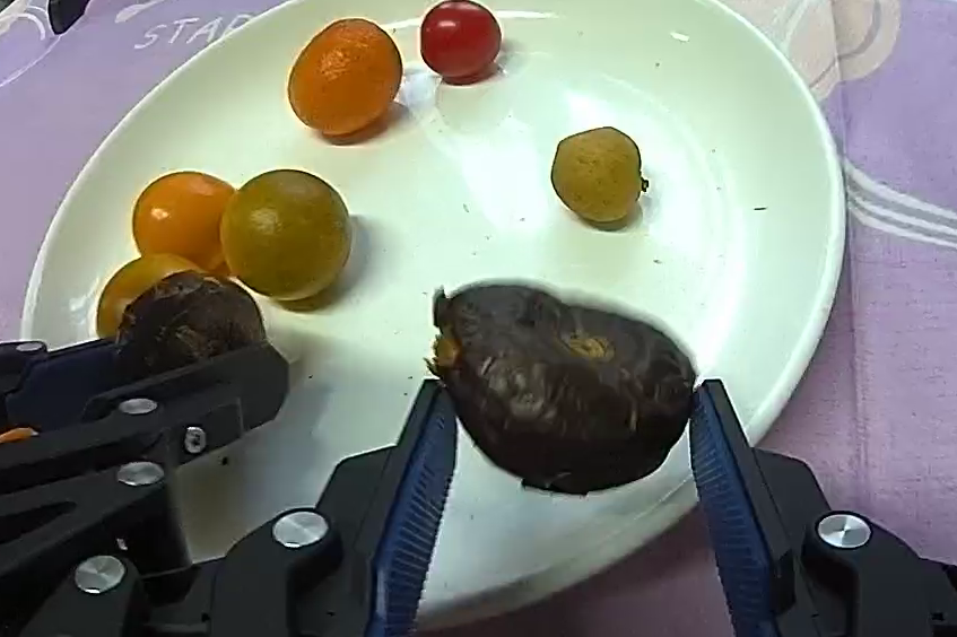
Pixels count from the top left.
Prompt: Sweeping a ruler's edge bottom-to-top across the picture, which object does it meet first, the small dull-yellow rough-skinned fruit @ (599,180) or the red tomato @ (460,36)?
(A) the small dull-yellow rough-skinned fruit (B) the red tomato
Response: A

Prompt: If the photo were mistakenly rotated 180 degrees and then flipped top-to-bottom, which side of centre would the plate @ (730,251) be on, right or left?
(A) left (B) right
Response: A

